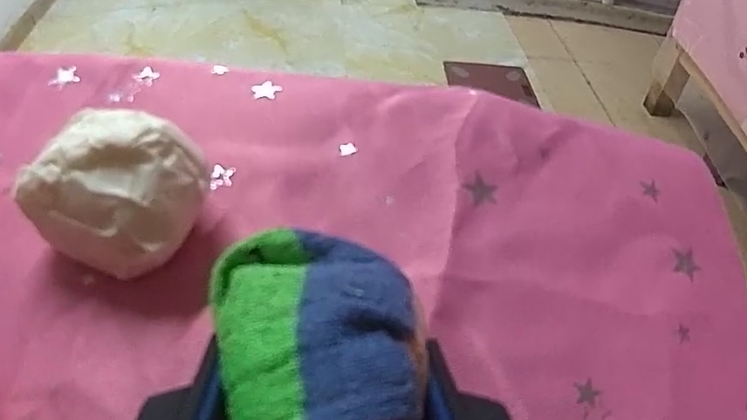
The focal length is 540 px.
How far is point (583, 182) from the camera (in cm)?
17.1
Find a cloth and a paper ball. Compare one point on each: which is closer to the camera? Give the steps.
Cloth: at (320, 340), depth ≈ 9.2 cm
Paper ball: at (117, 191), depth ≈ 13.3 cm
Comparison: 9.2 < 13.3
Closer to the camera: cloth
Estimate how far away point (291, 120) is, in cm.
19.1
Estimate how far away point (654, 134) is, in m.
1.369
